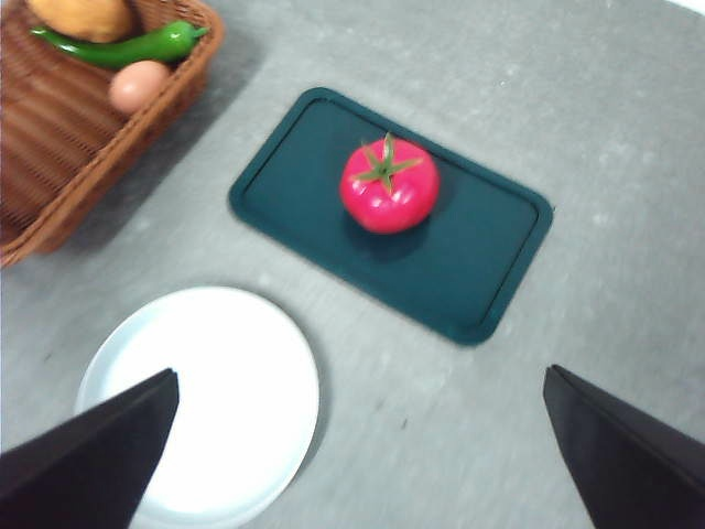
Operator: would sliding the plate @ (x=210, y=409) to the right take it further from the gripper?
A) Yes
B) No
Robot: B
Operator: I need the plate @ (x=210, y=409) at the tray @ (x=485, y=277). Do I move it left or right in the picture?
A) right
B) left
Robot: A
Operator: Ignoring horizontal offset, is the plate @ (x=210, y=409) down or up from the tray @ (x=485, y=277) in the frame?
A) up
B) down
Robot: B
